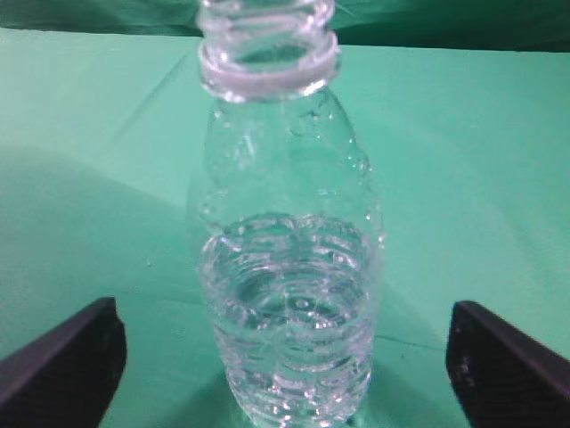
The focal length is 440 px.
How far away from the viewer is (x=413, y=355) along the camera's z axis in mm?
212

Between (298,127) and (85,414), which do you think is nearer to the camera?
(85,414)

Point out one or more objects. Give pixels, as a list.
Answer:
- bottle (285,268)

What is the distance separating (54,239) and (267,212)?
14.3 centimetres

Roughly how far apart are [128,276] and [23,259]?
0.077 metres

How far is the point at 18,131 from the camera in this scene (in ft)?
1.300

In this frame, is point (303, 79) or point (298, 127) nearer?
point (298, 127)

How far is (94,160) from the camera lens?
1.171 ft

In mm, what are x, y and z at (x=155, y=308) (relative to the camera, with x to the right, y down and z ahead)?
(-73, 62, 245)

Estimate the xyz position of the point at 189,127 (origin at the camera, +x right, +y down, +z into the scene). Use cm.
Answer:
(-8.5, -6.1, 38.2)

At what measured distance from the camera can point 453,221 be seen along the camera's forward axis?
27.4cm

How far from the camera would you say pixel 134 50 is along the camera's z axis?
51.4 centimetres

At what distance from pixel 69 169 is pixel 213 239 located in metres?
0.152

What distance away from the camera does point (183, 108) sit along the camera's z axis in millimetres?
408

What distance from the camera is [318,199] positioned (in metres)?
0.300

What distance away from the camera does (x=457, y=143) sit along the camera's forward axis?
33.2 cm

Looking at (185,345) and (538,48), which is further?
(538,48)

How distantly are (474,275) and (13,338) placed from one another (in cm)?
25.5
